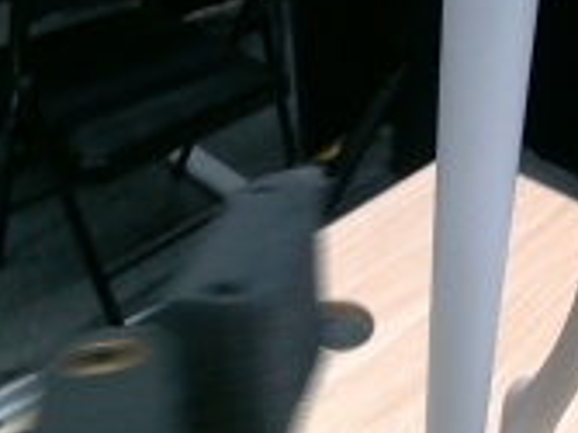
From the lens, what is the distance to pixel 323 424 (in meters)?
0.460

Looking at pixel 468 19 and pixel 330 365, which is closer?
pixel 468 19

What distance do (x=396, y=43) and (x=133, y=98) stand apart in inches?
24.58

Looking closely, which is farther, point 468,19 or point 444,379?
point 444,379

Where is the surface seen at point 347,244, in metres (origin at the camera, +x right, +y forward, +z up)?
(0.048, 0.601, -0.022)

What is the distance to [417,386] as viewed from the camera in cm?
47.8

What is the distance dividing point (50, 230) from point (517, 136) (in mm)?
1627

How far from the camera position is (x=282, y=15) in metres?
1.350

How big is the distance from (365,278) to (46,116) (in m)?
0.757

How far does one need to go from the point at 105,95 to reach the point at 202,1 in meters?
1.293

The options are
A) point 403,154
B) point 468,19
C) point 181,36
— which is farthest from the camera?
point 403,154

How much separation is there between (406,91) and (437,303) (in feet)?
4.788

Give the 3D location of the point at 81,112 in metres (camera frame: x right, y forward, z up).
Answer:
(-0.299, 1.203, 0.154)

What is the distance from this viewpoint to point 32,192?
175.4 cm

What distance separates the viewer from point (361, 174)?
1.787m

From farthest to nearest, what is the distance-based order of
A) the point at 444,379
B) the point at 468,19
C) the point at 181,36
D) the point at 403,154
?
the point at 403,154 > the point at 181,36 > the point at 444,379 > the point at 468,19

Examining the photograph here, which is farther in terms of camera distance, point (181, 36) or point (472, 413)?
point (181, 36)

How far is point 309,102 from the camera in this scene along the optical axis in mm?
1543

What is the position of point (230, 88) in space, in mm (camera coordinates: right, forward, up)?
(-88, 1270, 208)

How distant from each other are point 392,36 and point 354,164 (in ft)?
0.960

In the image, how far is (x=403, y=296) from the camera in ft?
1.795

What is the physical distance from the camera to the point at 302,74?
1508 mm

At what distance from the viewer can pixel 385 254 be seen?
0.587 m
